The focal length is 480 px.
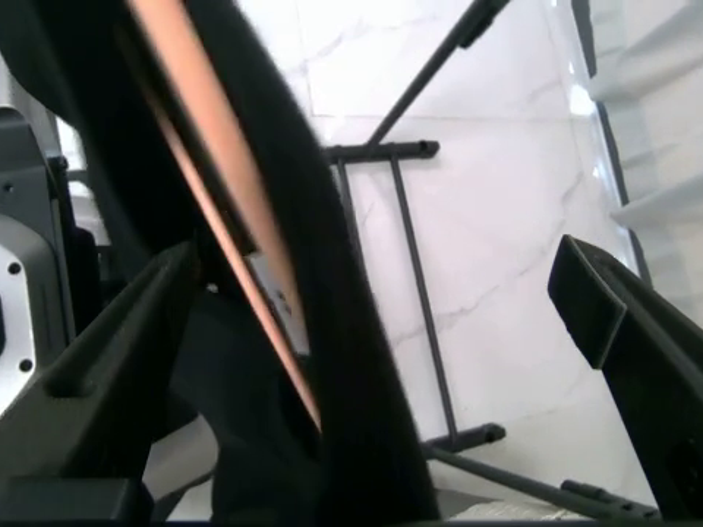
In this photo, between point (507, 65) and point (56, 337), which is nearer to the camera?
point (56, 337)

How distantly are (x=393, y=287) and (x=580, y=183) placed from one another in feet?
2.276

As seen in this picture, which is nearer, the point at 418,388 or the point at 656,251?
the point at 418,388

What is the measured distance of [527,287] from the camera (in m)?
1.279

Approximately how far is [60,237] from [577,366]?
1290 mm

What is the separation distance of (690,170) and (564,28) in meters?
0.599

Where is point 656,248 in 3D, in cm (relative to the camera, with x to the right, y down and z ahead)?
(86.9, -4.3, 135.9)

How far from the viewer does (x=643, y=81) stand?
1.343 m

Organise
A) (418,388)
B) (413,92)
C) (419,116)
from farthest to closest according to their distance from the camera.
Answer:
1. (419,116)
2. (418,388)
3. (413,92)

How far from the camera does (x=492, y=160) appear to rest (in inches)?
52.30

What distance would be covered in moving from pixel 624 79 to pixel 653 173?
0.283 meters

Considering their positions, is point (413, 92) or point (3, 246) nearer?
point (3, 246)

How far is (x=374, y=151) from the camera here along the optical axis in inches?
45.46

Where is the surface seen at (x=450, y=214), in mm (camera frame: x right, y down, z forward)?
(257, -127, 1248)

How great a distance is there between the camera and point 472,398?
45.71 inches

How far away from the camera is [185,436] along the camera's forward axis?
0.711 meters

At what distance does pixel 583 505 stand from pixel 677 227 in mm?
981

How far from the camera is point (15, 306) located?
0.921ft

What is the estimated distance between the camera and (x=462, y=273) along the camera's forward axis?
4.013 ft

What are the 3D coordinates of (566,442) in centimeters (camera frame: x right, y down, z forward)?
(54.9, 46.1, 121.9)

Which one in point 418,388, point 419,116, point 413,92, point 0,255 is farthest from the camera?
point 419,116

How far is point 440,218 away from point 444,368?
1.239 ft

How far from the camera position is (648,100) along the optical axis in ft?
4.465
